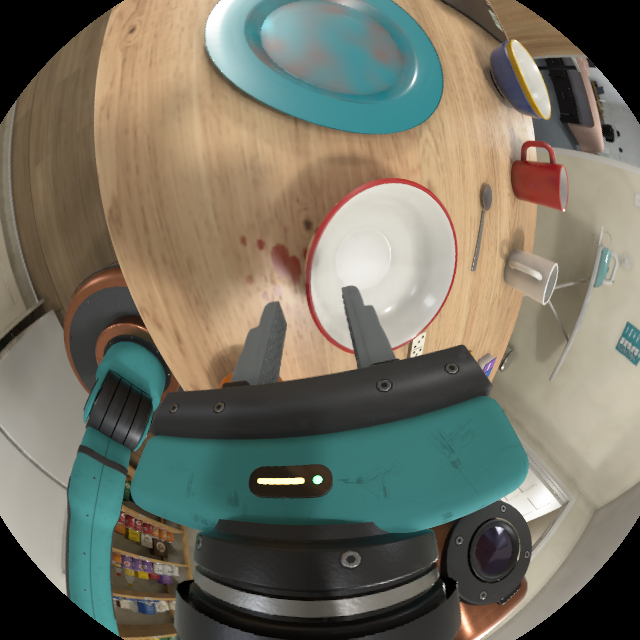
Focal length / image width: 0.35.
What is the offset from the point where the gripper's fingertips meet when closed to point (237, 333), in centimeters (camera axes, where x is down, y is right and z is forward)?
(2.2, -7.5, 5.6)

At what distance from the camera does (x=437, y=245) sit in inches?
7.40

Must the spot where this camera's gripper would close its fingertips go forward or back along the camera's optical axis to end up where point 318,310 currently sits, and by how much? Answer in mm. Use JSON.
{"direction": "forward", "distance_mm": 20}

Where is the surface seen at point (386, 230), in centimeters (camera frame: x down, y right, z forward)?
(-8.6, 6.4, 19.9)

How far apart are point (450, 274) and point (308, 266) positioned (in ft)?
0.47

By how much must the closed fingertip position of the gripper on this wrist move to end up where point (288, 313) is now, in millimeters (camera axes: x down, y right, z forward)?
(3, -26, 65)

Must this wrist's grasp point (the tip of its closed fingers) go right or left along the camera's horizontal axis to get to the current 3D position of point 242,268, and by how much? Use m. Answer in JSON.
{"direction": "left", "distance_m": 0.062}

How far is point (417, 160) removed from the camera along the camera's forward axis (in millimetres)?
181

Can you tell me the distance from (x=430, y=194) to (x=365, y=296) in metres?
0.12

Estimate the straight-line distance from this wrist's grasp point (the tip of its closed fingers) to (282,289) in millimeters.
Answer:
62

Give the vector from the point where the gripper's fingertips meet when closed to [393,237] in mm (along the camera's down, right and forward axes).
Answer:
(-72, 77, 52)

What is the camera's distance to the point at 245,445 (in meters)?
0.05

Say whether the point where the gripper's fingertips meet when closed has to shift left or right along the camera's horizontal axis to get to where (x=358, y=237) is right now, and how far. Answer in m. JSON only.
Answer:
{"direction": "right", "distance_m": 0.040}

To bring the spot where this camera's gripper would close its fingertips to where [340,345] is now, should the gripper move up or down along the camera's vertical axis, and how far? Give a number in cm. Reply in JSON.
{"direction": "down", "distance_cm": 2.9}

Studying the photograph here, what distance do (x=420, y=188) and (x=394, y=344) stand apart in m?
0.14

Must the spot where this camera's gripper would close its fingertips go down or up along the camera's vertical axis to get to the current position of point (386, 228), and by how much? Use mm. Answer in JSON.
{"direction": "up", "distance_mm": 78}

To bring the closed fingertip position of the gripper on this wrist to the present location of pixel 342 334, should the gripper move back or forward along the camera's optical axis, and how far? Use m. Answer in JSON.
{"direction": "forward", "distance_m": 0.040}

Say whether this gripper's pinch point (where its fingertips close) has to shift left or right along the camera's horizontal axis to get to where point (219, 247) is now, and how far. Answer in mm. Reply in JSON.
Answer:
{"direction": "left", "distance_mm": 78}

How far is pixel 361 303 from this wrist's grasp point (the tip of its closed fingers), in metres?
0.04

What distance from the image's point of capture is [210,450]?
0.05m
